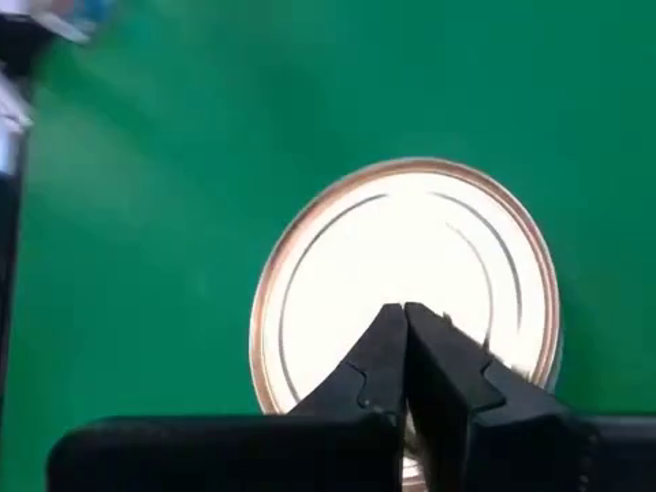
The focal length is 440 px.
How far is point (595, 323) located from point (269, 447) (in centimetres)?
11.8

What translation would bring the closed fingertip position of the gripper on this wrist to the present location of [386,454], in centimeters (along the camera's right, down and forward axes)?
(-1.5, -0.2, -7.1)

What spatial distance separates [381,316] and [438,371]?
2.7cm

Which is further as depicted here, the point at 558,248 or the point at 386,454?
the point at 558,248

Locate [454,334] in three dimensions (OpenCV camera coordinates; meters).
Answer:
(0.025, 0.017, 0.084)

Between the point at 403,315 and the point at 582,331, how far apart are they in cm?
6.4

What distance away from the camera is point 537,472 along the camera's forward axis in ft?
0.128

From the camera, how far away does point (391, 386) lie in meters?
0.065

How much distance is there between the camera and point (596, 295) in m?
0.123

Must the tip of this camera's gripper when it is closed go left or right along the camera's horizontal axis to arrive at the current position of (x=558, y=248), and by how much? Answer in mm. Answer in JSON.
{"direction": "right", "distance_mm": 52}

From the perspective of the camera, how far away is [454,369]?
0.229 feet

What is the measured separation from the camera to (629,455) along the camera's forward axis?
0.034 m

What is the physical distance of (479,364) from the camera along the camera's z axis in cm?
7.1

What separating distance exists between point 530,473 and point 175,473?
32 millimetres

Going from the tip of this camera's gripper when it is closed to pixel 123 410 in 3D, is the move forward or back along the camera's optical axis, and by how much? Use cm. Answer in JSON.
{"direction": "forward", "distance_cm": 10.9}

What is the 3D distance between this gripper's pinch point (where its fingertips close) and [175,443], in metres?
0.078

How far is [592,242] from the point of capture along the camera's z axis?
0.420 feet

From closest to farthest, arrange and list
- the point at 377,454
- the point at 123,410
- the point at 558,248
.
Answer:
1. the point at 377,454
2. the point at 558,248
3. the point at 123,410

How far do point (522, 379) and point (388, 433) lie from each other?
0.038m

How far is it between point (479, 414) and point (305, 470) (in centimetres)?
2.9

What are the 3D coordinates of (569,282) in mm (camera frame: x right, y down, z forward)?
(73, 11, 128)

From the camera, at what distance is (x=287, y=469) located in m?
0.037

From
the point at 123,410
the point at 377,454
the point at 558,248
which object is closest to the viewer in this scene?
the point at 377,454

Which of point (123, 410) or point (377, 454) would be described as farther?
point (123, 410)

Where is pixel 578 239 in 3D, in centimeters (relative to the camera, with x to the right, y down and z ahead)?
(7.8, -0.2, 13.0)

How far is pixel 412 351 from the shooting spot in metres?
0.084

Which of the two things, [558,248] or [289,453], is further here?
[558,248]
